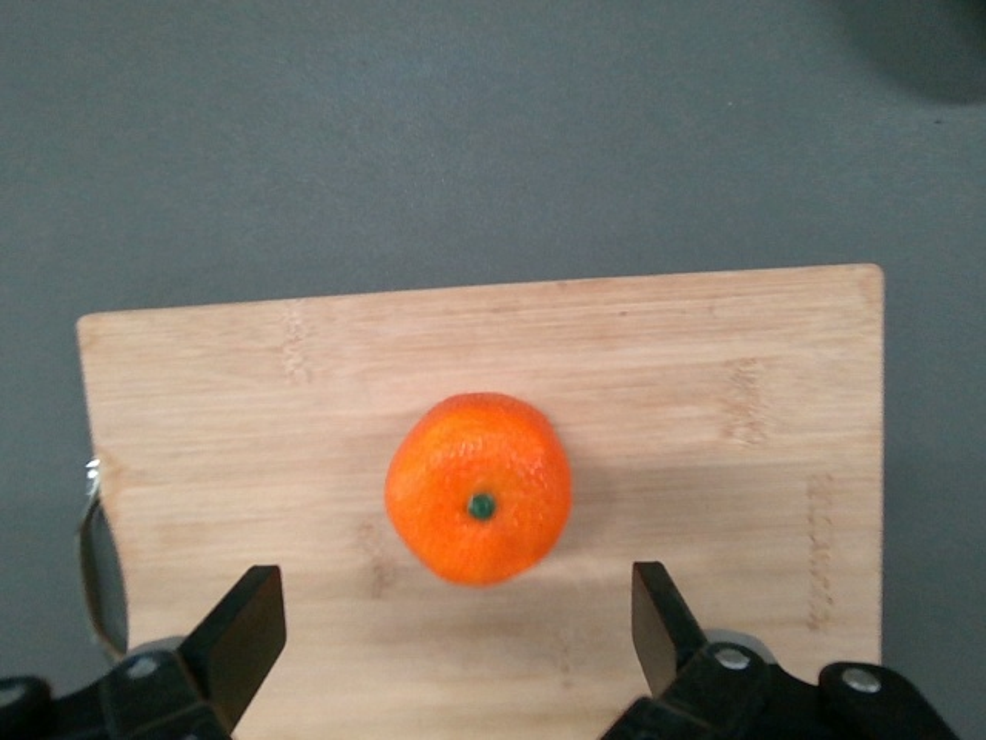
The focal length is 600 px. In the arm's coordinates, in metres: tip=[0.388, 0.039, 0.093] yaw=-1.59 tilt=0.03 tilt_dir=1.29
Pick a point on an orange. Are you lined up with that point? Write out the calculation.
Orange: at (478, 487)
Where the gripper would land: (469, 556)
Offset right in the picture ≈ 0.004 m
Offset up in the picture ≈ 0.023 m
Picture right, in the arm's axes = (cos(yaw), sin(yaw)) = (cos(-1.59), sin(-1.59)) = (-0.019, -1.000)
Picture up, in the arm's axes = (-sin(yaw), cos(yaw)) = (1.000, -0.019)
Move = offset right × picture right + offset up × picture up = 0.004 × (-0.019, -1.000) + 0.023 × (1.000, -0.019) = (0.023, -0.004) m
Target = tip + move = (0.388, 0.039) + (0.023, -0.004) = (0.411, 0.035) m
Length of the move = √(0.023² + (-0.004)²) = 0.023 m
Lined up (within 0.02 m)? 0.023 ≥ 0.02, so no
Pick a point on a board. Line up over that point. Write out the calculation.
Board: at (694, 401)
Where the gripper would land: (469, 556)
Offset right in the picture ≈ 0.088 m
Offset up in the picture ≈ 0.044 m
Picture right, in the arm's axes = (cos(yaw), sin(yaw)) = (cos(-1.59), sin(-1.59)) = (-0.019, -1.000)
Picture up, in the arm's axes = (-sin(yaw), cos(yaw)) = (1.000, -0.019)
Move = offset right × picture right + offset up × picture up = 0.088 × (-0.019, -1.000) + 0.044 × (1.000, -0.019) = (0.042, -0.089) m
Target = tip + move = (0.388, 0.039) + (0.042, -0.089) = (0.430, -0.050) m
Length of the move = √(0.042² + (-0.089)²) = 0.098 m
Lined up to begin with (within 0.02 m)? 0.098 ≥ 0.02, so no
